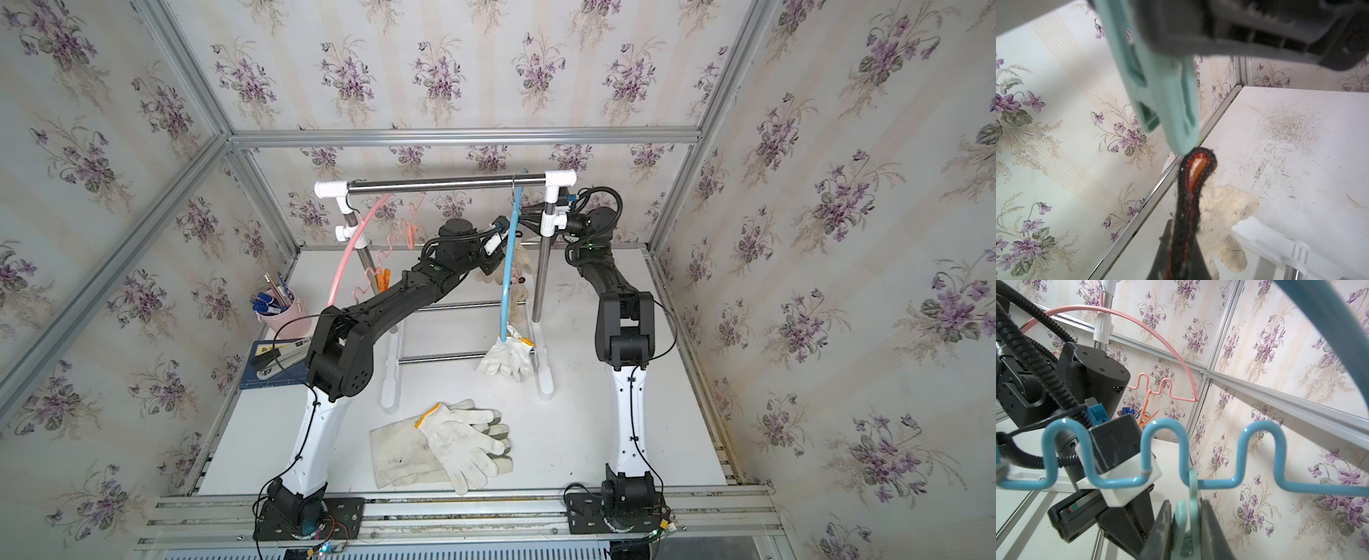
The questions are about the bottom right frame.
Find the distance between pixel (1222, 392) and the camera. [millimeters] Pixel (1222, 392) sits about 648 mm away.
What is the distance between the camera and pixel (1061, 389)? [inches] I'd say 4.0 in.
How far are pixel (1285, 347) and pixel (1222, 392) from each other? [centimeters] About 28.1 cm.
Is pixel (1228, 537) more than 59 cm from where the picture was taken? no
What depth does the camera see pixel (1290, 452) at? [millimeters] I'd say 320 mm.
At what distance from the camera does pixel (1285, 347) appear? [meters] Its depth is about 0.390 m.
